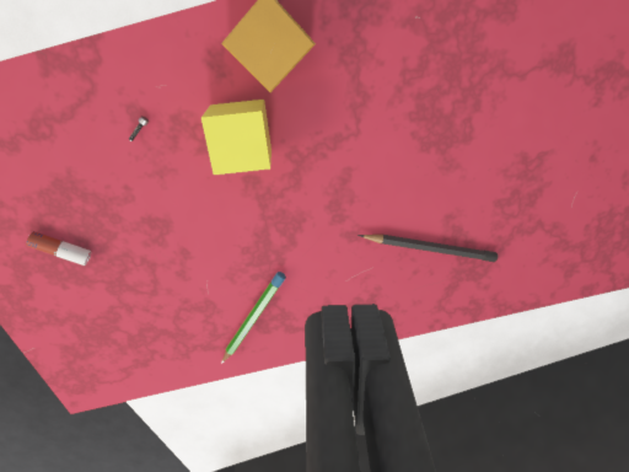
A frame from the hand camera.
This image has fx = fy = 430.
What is the Euclidean distance between the battery at pixel (58, 248) and the bolt at pixel (139, 127)? Round it. 0.14 metres
If I'm looking through this camera, how far away is the spot at (108, 44)? Round it. 0.32 metres
Depth to the spot at (179, 9), please. Round it. 0.31 metres
If I'm looking through this camera, how far away is the battery at pixel (58, 248)? Round it. 0.38 metres
